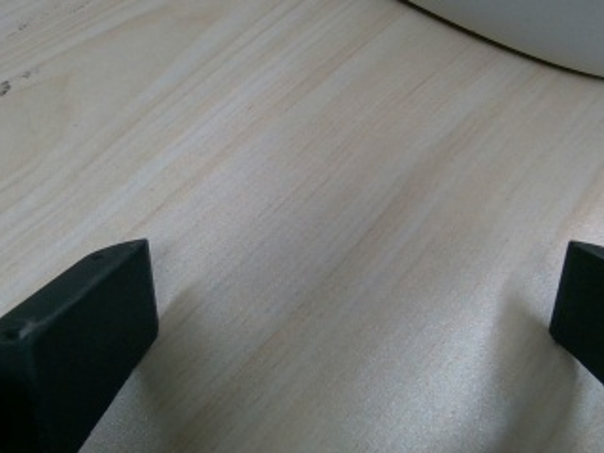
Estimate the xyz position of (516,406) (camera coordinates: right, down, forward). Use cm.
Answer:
(4.9, 4.1, 9.1)

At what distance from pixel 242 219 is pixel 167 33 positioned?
0.083 metres

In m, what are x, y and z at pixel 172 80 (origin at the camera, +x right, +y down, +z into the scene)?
(-0.043, -0.049, 0.139)

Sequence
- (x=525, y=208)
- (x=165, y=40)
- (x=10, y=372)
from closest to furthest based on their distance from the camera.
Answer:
(x=10, y=372)
(x=525, y=208)
(x=165, y=40)

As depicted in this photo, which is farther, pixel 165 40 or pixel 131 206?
pixel 165 40

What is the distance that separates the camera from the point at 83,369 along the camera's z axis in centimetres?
6.4

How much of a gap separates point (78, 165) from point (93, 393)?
3.21 inches

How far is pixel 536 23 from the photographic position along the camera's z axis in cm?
12.7

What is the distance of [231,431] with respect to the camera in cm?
9.1

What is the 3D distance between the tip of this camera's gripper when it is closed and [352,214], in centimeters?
1.1

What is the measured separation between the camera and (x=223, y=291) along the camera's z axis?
10.6 cm

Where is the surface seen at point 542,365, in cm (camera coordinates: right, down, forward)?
(5.7, 3.3, 9.4)

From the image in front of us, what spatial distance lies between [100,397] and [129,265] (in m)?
0.023

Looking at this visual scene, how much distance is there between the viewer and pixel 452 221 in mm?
112

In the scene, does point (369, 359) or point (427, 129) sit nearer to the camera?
point (369, 359)

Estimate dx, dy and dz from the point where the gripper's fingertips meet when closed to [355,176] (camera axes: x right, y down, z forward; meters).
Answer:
(0.002, -0.022, 0.007)

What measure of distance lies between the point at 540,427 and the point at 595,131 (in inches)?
3.60

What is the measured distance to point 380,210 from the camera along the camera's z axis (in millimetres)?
115

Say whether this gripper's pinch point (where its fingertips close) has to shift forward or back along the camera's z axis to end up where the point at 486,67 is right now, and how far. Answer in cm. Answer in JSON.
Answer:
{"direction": "forward", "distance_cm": 2.5}

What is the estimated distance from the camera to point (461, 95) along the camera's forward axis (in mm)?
132

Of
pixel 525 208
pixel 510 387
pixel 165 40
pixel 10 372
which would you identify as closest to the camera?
pixel 10 372

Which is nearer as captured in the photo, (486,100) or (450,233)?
(450,233)

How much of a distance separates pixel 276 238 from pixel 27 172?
7.8cm

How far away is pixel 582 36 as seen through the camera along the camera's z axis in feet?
0.404

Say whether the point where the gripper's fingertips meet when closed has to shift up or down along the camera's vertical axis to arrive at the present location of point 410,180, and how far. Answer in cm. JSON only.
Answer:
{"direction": "up", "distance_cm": 2.1}

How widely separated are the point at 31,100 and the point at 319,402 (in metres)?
0.131

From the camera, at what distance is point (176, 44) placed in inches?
5.79
